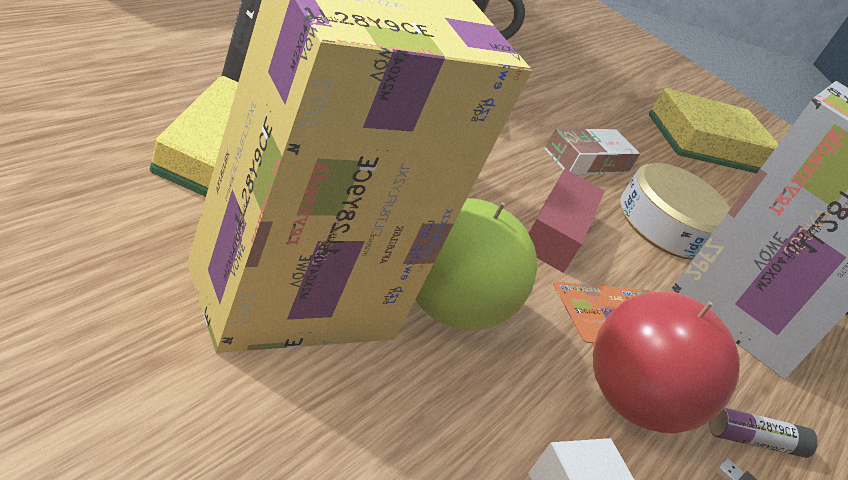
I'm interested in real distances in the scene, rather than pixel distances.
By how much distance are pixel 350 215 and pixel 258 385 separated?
0.10 m

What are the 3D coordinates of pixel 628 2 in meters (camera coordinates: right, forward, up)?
(0.947, 3.977, 1.100)

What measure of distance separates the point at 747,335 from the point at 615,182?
18.2 cm

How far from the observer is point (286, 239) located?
384 mm

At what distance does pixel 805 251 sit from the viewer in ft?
1.81

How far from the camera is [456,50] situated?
35.8 centimetres

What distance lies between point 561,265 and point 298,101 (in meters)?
0.29

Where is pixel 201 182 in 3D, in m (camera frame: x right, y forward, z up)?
(-0.130, 0.500, 0.033)

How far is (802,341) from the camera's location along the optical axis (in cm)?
57.2

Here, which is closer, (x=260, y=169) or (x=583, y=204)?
(x=260, y=169)

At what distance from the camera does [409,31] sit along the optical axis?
354 mm

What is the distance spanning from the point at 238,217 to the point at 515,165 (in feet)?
1.08

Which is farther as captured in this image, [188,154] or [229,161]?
[188,154]

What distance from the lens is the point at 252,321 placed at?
0.41 meters

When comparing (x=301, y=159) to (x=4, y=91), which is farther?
(x=4, y=91)

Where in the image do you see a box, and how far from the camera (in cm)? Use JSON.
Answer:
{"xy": [591, 151], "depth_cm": 69.4}

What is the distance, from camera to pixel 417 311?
0.50 meters

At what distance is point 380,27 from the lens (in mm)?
347
